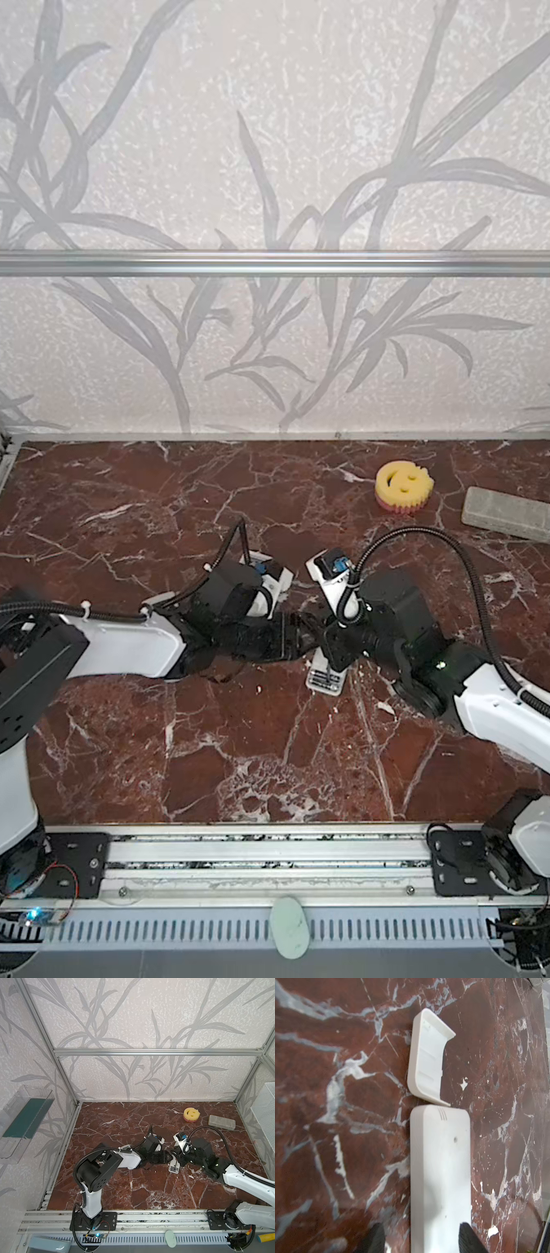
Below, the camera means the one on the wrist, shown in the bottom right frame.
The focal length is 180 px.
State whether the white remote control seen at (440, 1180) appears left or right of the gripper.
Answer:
It's right for the white remote control seen at (440, 1180).
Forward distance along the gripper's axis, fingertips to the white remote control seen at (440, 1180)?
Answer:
2.3 cm from the fingertips.
